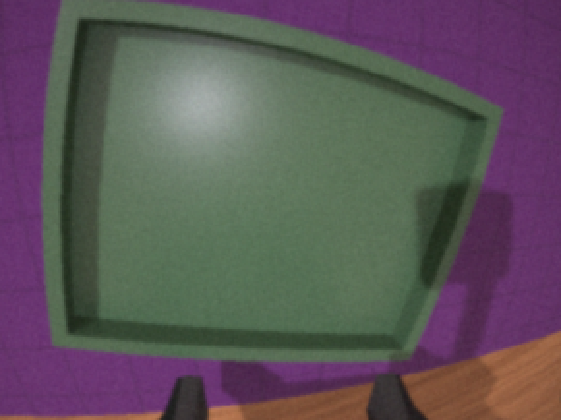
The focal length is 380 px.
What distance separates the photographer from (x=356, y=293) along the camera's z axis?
14.7cm

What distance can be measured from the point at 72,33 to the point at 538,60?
0.179 meters

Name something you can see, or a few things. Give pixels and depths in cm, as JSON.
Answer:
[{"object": "tray", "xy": [248, 188], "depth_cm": 12.3}]

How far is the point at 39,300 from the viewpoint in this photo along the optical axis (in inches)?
4.69

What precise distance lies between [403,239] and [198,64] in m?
0.098

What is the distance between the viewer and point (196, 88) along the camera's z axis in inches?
4.27

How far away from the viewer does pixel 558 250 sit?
0.177 m

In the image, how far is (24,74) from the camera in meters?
0.095

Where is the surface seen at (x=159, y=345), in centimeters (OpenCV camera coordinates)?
(-4.3, 4.7, 12.1)

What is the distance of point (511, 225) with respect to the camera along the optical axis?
0.525ft

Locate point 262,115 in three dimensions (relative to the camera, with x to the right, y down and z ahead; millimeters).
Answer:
(-6, -30, 116)

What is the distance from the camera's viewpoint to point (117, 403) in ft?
0.466

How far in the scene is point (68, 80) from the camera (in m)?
0.088
